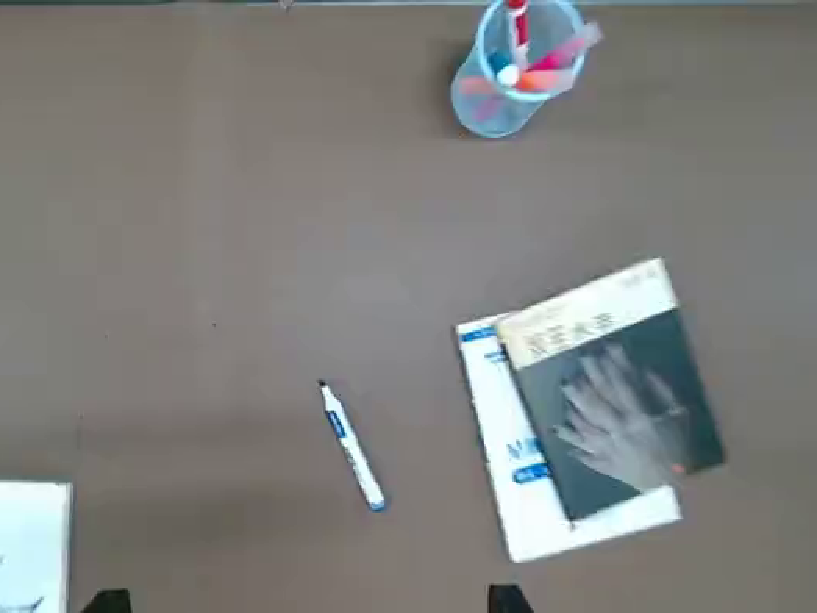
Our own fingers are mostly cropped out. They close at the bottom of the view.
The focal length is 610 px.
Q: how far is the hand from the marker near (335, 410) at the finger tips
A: Something like 42.6 centimeters.
